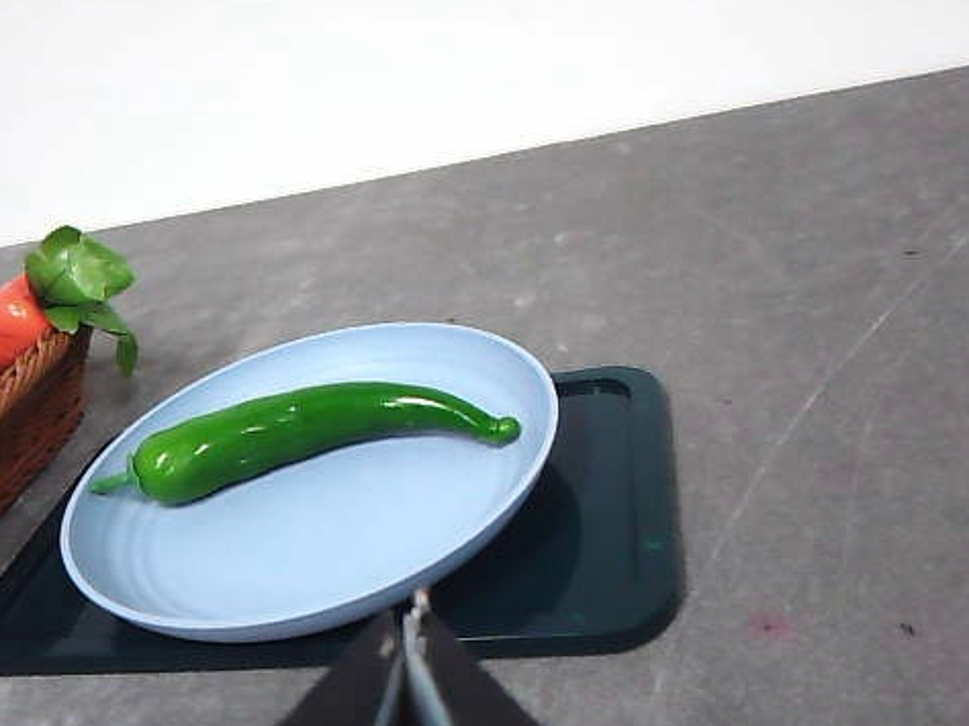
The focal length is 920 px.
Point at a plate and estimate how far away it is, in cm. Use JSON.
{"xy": [317, 542], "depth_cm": 35.3}
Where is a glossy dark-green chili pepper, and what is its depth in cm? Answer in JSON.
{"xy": [221, 448], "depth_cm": 38.2}
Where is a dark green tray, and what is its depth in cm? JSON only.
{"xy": [577, 577], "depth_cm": 30.7}
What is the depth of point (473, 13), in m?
0.656
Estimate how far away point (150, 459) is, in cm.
38.0
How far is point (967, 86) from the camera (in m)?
0.594
